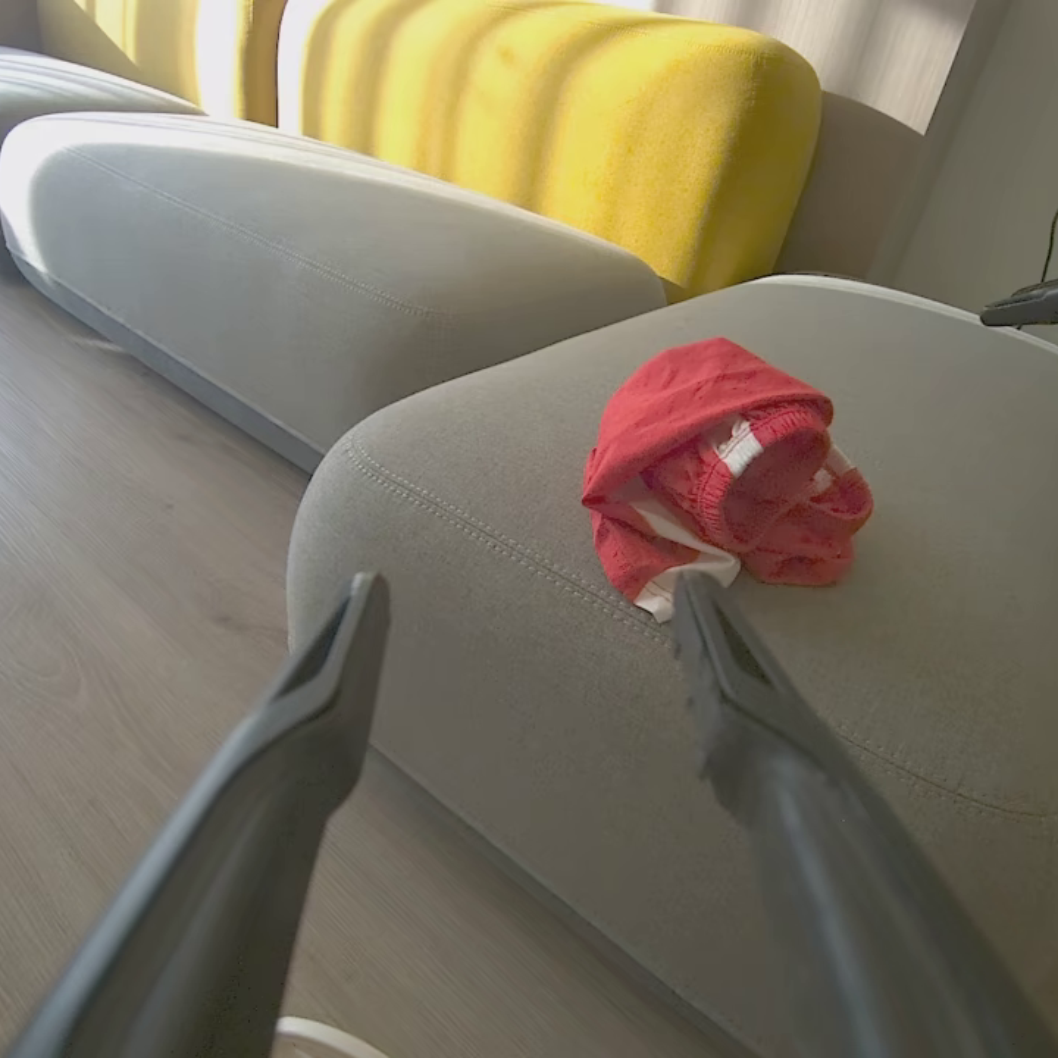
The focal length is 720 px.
### narrower than 0.058 metres, the cloth near x=720, y=490?
A. No
B. Yes
A

### What's the depth to the yellow backrest near x=616, y=115?
A. 7.624 metres
B. 1.120 metres
C. 2.123 metres
D. 4.023 metres
B

### What's the camera depth reading for the cloth near x=720, y=490?
A. 0.178 metres
B. 0.791 metres
C. 0.375 metres
D. 1.667 metres
C

